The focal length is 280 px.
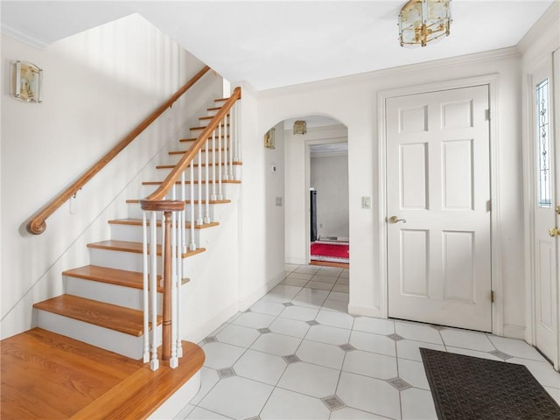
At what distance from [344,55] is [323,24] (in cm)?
51

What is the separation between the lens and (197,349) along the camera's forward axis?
190 cm

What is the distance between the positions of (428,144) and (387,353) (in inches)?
73.6

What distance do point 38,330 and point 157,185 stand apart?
1.60 meters

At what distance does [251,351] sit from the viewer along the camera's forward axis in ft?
7.23

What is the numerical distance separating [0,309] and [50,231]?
0.62 meters

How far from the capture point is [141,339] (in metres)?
1.74

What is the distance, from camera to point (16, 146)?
6.70 feet

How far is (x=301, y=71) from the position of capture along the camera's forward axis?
2.74 meters

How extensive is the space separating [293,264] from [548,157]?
12.5 ft

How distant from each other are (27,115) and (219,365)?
2.38 m

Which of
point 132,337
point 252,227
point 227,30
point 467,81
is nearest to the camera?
point 132,337

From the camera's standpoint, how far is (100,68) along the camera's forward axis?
2666mm

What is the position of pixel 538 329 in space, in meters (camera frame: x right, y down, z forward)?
(2.05, 0.95, 2.19)

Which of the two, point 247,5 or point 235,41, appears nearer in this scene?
point 247,5

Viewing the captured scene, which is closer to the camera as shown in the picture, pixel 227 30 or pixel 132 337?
pixel 132 337

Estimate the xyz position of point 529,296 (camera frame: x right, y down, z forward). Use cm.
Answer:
(206, 71, 227)

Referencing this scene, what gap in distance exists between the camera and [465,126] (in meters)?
2.47

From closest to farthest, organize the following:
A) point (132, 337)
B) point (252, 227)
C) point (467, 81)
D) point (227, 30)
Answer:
1. point (132, 337)
2. point (227, 30)
3. point (467, 81)
4. point (252, 227)

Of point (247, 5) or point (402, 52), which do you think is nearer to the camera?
point (247, 5)

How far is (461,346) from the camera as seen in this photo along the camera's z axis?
2246 mm

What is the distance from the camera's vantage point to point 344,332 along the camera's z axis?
98.7 inches

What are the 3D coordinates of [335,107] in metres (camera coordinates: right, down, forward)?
(0.59, -1.10, 2.93)
